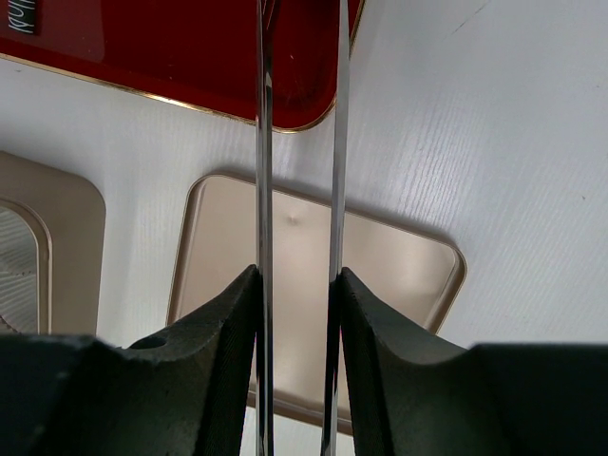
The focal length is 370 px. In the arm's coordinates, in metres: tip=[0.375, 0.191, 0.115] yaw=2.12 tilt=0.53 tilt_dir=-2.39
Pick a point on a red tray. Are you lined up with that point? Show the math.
Red tray: pixel (186, 51)
Where the gripper would land: (318, 205)
Gap right in the picture: about -0.077 m
Gap up in the picture: about 0.088 m
Picture right, in the arm's axes = (cos(yaw), sin(yaw)) = (cos(2.12), sin(2.12)) = (-0.522, 0.853)
Picture up, in the arm's axes = (-sin(yaw), cos(yaw)) = (-0.853, -0.522)
Move = gap right * picture right + gap up * picture up = -0.077 * (-0.522, 0.853) + 0.088 * (-0.853, -0.522) = (-0.035, -0.112) m
New position = tip + move = (0.375, 0.191) + (-0.035, -0.112) = (0.340, 0.079) m
Length of the move = sqrt((-0.035)^2 + (-0.112)^2) = 0.117 m
Lined up (within 0.02 m)? 0.117 >= 0.02, so no
